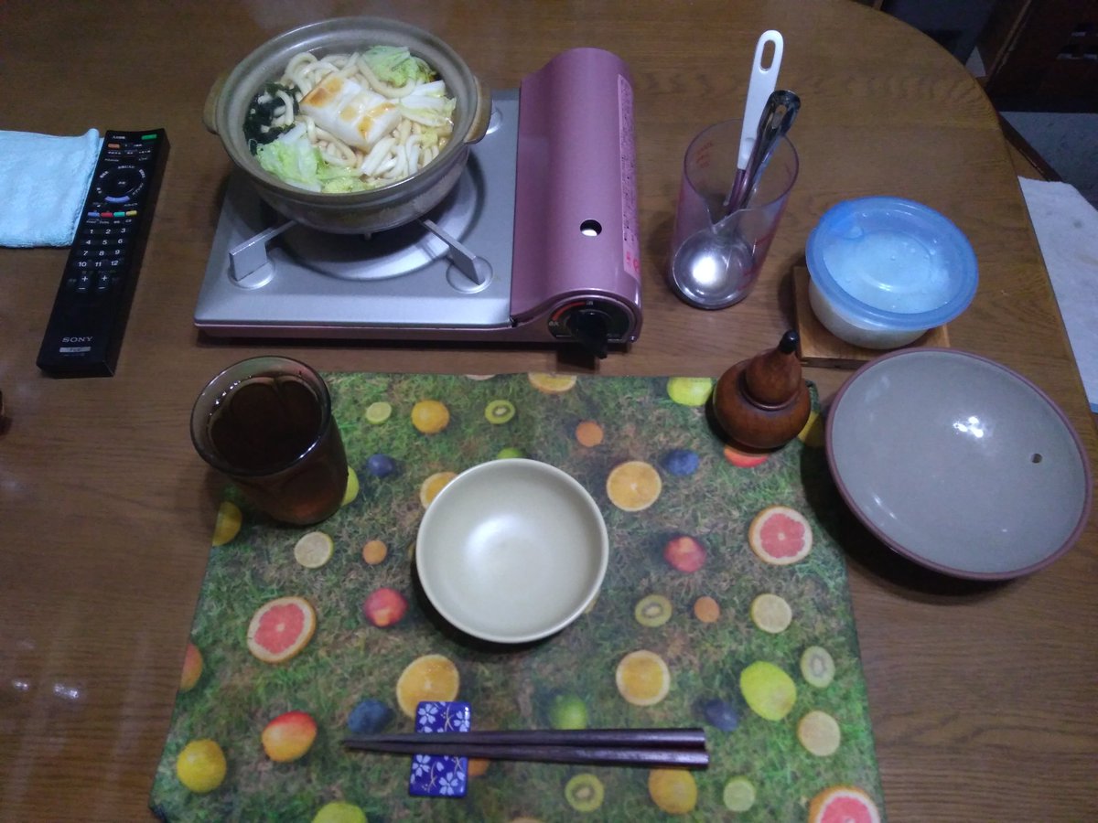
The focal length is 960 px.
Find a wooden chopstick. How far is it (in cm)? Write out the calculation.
Position in the image: (554, 745)
Edge pixels: (344, 742), (706, 752)
Size in pixels = sqrt((706 - 344)**2 + (752 - 742)**2) = 362 px
True size ~ 22.6 cm
Distance = focal length * true size / size in pixels = 960 * 22.6 / 362 = 59.9 cm
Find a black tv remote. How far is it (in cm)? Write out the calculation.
Position in the image: (105, 258)
Edge pixels: (70, 377), (141, 133)
Size in pixels = sqrt((141 - 70)**2 + (377 - 133)**2) = 254 px
True size ~ 20.1 cm
Distance = focal length * true size / size in pixels = 960 * 20.1 / 254 = 76.0 cm
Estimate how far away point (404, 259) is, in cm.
74.1
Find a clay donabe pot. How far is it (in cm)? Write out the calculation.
Position in the image: (363, 202)
Edge pixels: (203, 112), (482, 136)
Size in pixels = sqrt((482 - 203)**2 + (136 - 112)**2) = 280 px
True size ~ 20.4 cm
Distance = focal length * true size / size in pixels = 960 * 20.4 / 280 = 69.9 cm
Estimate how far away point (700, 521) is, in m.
0.671
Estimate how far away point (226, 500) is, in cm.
68.5
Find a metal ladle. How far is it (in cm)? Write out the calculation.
Position in the image: (719, 237)
Edge pixels: (691, 303), (790, 92)
Size in pixels = sqrt((790 - 691)**2 + (303 - 92)**2) = 233 px
True size ~ 18.4 cm
Distance = focal length * true size / size in pixels = 960 * 18.4 / 233 = 75.8 cm
